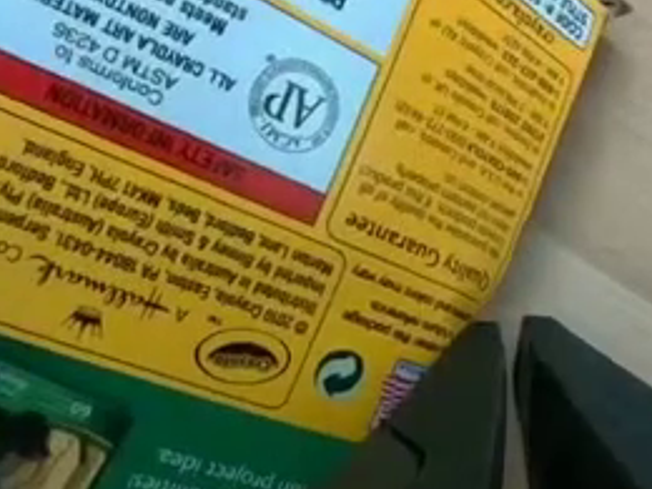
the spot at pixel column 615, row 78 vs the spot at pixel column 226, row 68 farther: the spot at pixel column 615, row 78
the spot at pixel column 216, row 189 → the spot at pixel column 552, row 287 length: 5 cm
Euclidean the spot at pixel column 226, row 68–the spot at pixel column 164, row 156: 1 cm
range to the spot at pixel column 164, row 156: 9 cm
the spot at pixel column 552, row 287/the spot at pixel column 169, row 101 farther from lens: the spot at pixel column 552, row 287
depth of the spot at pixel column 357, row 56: 9 cm
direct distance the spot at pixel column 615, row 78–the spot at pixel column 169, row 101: 6 cm
